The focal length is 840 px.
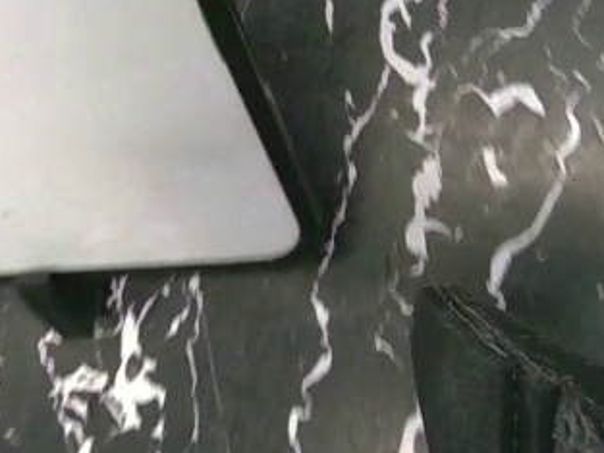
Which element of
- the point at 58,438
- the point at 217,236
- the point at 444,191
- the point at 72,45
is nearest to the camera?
the point at 72,45

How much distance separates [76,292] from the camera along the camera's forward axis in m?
0.29

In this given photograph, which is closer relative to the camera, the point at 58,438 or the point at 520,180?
the point at 520,180

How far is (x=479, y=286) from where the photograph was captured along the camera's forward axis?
251 mm

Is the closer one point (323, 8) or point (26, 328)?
point (323, 8)

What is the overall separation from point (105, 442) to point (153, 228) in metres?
0.10

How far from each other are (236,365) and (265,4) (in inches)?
4.60

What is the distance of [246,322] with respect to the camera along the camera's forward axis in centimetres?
27.1

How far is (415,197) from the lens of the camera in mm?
255

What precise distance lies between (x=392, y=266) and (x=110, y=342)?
10.1cm

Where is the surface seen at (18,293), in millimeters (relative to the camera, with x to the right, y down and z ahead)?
(-103, 24, 294)

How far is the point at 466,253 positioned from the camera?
0.25 meters

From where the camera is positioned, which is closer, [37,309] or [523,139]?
[523,139]

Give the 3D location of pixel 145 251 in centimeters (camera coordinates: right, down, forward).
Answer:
(-4.6, 0.7, 24.1)

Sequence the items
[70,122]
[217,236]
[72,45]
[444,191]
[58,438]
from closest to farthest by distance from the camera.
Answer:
[72,45]
[70,122]
[217,236]
[444,191]
[58,438]

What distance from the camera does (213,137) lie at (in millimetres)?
198

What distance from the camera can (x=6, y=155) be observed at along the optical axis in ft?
0.69

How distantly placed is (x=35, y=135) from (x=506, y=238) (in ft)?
0.44

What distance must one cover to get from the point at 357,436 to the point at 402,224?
0.07 m

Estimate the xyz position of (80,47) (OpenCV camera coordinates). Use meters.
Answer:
(-0.048, -0.039, 0.176)

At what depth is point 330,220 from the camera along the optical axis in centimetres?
26.2

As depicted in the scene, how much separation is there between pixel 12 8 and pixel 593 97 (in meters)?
0.16

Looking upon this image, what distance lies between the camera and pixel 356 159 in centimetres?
26.0
